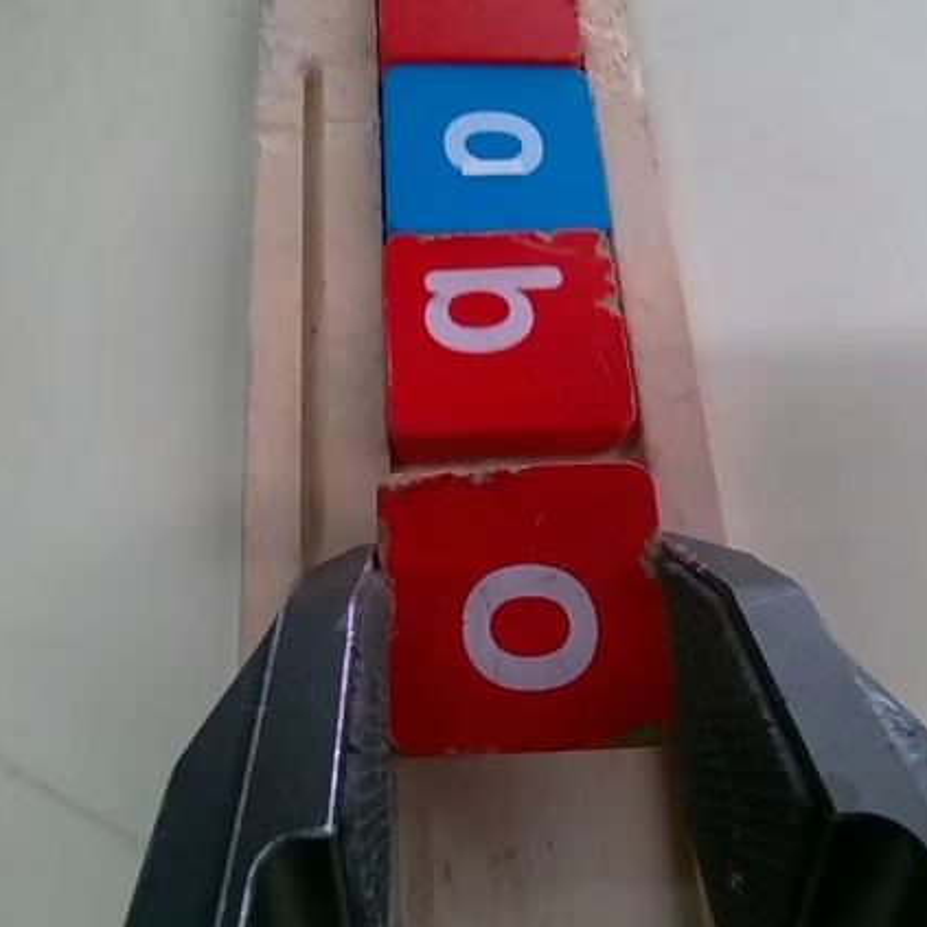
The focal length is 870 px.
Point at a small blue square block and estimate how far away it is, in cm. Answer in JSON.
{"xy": [491, 147], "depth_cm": 12.6}
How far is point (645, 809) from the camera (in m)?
0.10
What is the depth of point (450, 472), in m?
0.11
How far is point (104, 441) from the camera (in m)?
0.12
